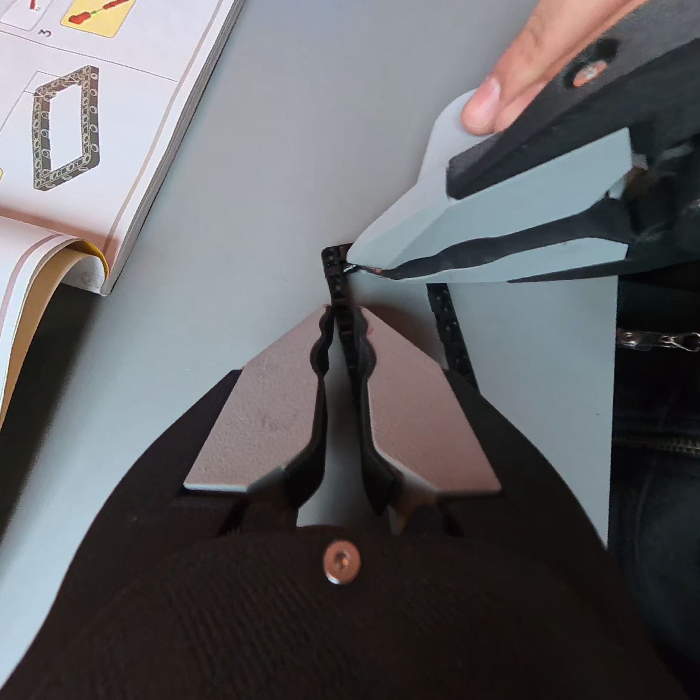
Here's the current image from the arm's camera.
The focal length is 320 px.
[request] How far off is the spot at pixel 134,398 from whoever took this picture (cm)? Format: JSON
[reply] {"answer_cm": 14.2}
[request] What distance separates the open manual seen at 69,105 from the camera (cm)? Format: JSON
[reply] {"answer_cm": 15.6}
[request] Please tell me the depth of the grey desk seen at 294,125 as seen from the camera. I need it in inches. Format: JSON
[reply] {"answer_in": 6.7}
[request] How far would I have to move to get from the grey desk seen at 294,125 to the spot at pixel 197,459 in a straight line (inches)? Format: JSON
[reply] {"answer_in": 7.0}
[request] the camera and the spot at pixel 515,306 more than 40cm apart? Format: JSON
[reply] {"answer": false}
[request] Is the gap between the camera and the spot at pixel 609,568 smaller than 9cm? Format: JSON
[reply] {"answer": true}
